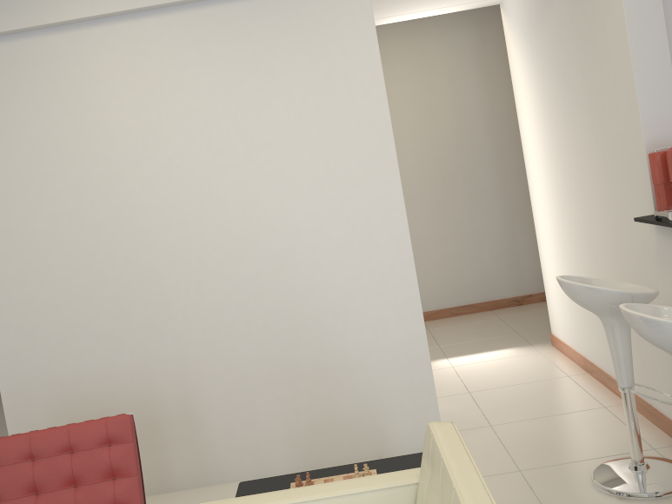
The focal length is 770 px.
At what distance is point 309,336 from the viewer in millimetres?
4471

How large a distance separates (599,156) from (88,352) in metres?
3.17

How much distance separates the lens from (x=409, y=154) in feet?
25.6

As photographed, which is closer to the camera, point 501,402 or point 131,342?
point 131,342

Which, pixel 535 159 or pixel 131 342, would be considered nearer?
pixel 131 342

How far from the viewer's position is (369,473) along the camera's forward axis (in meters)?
3.19

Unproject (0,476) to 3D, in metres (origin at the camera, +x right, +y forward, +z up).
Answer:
(-1.40, 3.24, -0.94)

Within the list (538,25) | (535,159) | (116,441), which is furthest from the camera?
(535,159)

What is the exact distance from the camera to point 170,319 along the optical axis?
4449mm

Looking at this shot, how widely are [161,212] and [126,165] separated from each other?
33 cm

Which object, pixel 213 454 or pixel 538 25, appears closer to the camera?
pixel 213 454

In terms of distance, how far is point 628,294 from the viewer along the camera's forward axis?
11.3ft

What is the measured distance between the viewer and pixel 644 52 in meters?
3.78

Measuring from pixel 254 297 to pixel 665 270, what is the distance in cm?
219

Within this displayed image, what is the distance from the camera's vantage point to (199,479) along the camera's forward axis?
14.9ft

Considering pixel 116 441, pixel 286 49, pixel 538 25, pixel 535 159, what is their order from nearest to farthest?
pixel 116 441 < pixel 286 49 < pixel 538 25 < pixel 535 159

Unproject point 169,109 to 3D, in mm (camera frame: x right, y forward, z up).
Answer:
(-950, 4319, 813)

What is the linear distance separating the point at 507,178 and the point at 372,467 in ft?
16.5

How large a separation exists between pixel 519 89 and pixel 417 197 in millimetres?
2143

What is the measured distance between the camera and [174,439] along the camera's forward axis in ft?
14.8

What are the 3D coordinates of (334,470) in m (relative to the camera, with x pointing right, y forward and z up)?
(-0.01, 3.38, -0.94)

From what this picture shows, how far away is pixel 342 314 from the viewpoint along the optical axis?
4463 mm

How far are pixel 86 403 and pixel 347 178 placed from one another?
6.55ft
